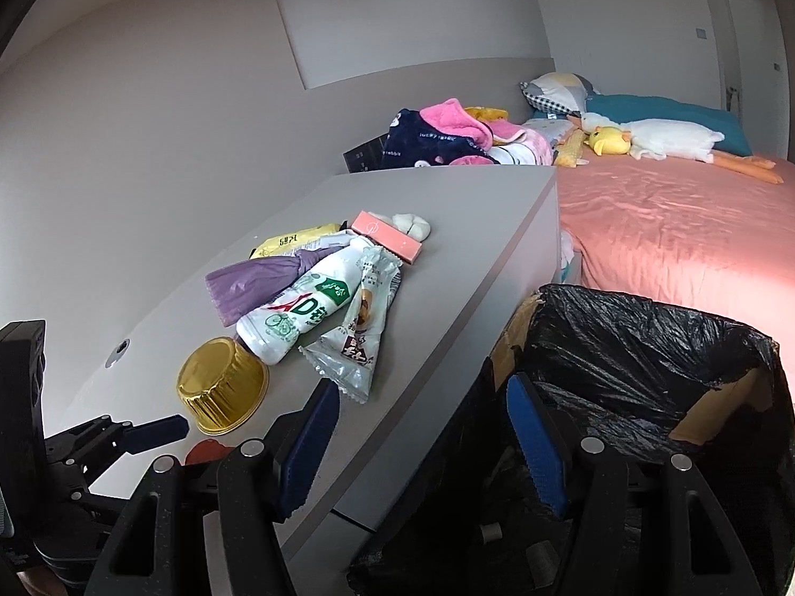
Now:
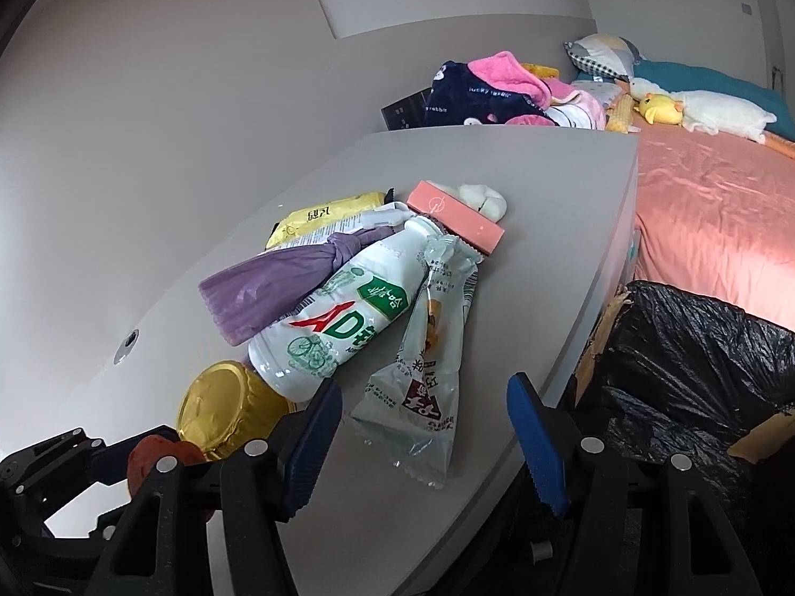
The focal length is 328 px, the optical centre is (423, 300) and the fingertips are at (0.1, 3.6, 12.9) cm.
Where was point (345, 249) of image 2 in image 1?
[307, 261]
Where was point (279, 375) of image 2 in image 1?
[259, 341]
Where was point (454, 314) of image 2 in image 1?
[381, 300]
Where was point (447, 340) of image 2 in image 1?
[375, 317]
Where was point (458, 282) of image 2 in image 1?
[385, 280]
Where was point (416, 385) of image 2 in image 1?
[350, 339]
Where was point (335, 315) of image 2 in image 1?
[298, 301]
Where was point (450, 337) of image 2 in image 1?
[377, 315]
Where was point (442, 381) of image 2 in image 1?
[368, 339]
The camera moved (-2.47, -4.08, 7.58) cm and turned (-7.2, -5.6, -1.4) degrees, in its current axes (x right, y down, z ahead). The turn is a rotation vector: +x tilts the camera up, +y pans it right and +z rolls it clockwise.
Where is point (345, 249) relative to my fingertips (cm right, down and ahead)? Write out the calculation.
Match in image 1: (307, 261)
Lens distortion: too large to triangulate
Estimated depth ≈ 21.4 cm
Right of the camera = (x - centre x) · depth / focal length = (345 - 423) · 21.4 / 328 = -5.1 cm
Down from the camera = (y - centre y) · depth / focal length = (249 - 300) · 21.4 / 328 = -3.3 cm
Offset = (right, down, depth) - fingertips = (-5.1, -3.3, 21.4) - (0.1, 3.6, 12.9) = (-5.2, -6.9, 8.5) cm
Between the fingers? no
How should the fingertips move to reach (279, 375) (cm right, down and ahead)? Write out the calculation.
Match in image 1: (259, 341)
Lens distortion: large, but it mostly cancels out here
Corrected for the turn = (259, 341) rotated by (7.2, 5.6, 1.4) degrees = (298, 295)
Parallax in y = 295 - 375 = -80 px
Pixels from centre = 295 - 300 = -5 px
Depth = (focal length · move down - pixels from centre · move ahead) / parallax = (328 · (-4.08) - (-5) · 7.58) / (-80) = (-1338.24 - (-37.9)) / (-80) = -1300.34 / (-80) = 16.3 cm
Right of the camera ≈ -7.8 cm
Down from the camera ≈ 4.0 cm
Offset = (right, down, depth) - fingertips = (-7.8, 4.0, 16.3) - (0.1, 3.6, 12.9) = (-7.9, 0.4, 3.4) cm
Between the fingers? no
